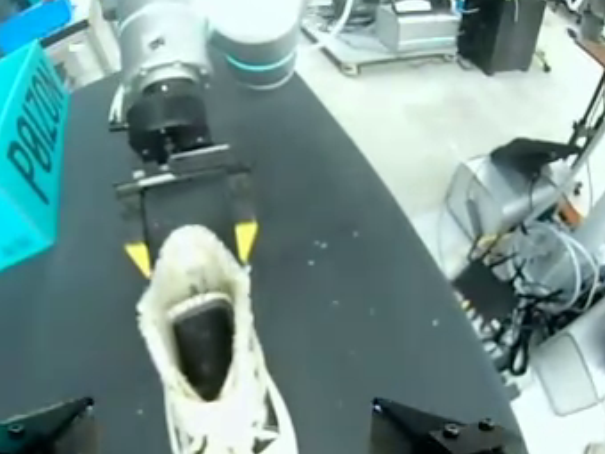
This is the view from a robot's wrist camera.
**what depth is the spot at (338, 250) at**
I'd say 38.9 cm.

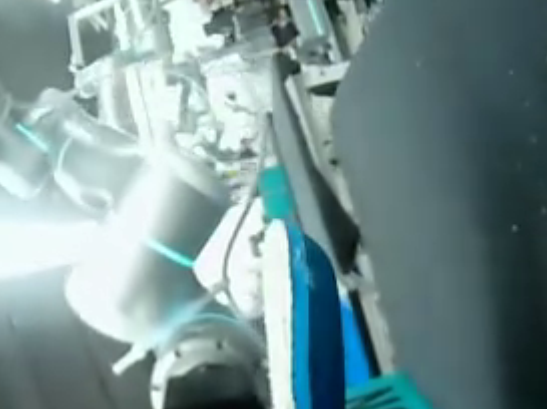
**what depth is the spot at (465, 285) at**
I'd say 27.0 cm.

